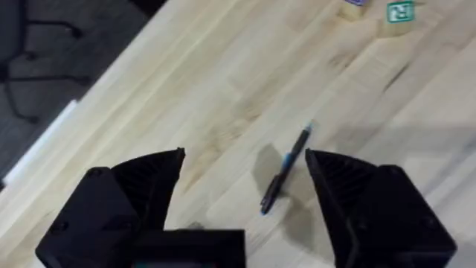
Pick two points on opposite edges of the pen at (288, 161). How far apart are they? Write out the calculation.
Real size ≈ 14.3 cm
Edges: (262, 213), (308, 122)
Apparent size = √((308 − 262)² + (213 − 122)²) = 102 px
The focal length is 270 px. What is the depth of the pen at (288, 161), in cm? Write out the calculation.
Depth = focal length × real size ÷ apparent size = 270 × 14.3 ÷ 102 = 37.9 cm
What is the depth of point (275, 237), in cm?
37.0
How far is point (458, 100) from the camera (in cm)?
33.0
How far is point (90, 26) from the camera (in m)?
1.988
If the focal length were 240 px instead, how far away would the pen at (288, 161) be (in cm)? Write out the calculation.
Depth = focal length × real size ÷ apparent size = 240 × 14.3 ÷ 102 = 33.6 cm
